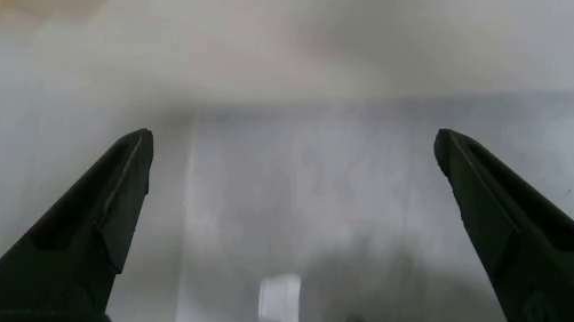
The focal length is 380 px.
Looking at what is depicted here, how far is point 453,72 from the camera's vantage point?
0.419 metres

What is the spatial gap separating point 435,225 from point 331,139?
0.249 meters

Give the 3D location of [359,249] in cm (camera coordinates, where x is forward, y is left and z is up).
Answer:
(71.6, -13.5, -16.6)

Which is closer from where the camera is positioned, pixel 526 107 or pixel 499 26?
pixel 499 26

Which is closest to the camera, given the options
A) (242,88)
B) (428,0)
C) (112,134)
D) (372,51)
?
(428,0)

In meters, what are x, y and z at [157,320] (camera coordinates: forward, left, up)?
(0.883, 0.309, -0.378)

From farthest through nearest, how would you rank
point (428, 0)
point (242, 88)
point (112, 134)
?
1. point (112, 134)
2. point (242, 88)
3. point (428, 0)

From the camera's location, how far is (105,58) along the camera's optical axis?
421 millimetres

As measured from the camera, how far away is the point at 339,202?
2.440 feet

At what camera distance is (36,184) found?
64.8cm

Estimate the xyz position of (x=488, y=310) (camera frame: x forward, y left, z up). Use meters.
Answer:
(0.596, -0.310, -0.230)

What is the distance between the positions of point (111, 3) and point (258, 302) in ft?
2.304

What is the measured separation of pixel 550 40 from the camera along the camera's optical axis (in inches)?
12.77

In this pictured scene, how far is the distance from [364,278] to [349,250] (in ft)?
0.181

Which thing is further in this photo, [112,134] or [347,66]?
[112,134]

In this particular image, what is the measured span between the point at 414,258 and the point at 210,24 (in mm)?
530

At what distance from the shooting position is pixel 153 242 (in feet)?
2.829

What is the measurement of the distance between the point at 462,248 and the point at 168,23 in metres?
0.556

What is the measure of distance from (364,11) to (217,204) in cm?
70.1

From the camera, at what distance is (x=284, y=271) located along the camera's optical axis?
800 mm

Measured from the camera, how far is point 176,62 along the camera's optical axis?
0.424 metres

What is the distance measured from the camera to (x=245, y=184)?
0.868 m
